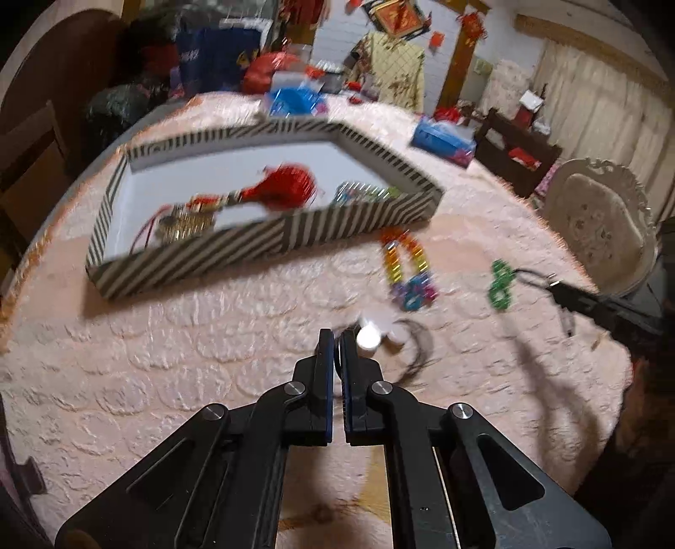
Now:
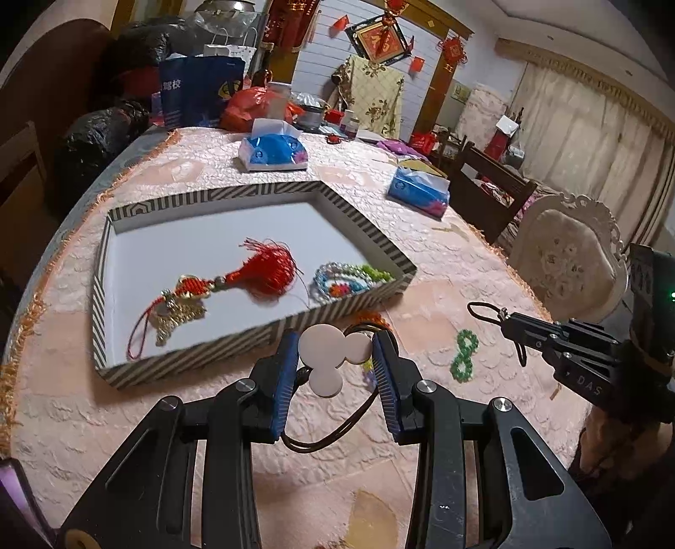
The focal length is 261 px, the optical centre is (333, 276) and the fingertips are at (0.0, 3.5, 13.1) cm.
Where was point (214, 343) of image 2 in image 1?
[217, 234]
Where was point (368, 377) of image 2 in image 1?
[396, 289]
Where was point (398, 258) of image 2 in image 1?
[423, 183]
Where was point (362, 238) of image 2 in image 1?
[385, 169]
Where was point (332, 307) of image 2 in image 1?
[352, 213]
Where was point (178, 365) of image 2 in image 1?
[176, 264]
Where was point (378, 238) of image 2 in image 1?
[401, 167]
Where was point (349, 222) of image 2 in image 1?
[372, 156]
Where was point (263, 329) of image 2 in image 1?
[273, 223]
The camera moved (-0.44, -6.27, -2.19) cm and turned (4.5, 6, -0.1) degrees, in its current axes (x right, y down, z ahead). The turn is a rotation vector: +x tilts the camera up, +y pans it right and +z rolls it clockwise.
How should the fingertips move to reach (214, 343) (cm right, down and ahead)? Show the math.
In image 1: (217, 234)
Lens distortion: too large to triangulate
Depth by eye ~ 16.8 cm
Right of the camera ~ -8.5 cm
Down from the camera ~ 4.7 cm
Offset = (right, down, depth) - fingertips = (-8.5, 4.7, 16.8) - (0.0, 3.5, 13.1) = (-8.5, 1.2, 3.7) cm
Between the fingers? no
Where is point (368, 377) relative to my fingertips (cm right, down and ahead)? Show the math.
In image 1: (396, 289)
Lens distortion: too large to triangulate
Depth by eye ~ 21.7 cm
Right of the camera ~ 3.1 cm
Down from the camera ~ 8.9 cm
Offset = (right, down, depth) - fingertips = (3.1, 8.9, 21.7) - (0.0, 3.5, 13.1) = (3.1, 5.4, 8.6) cm
Between the fingers? no
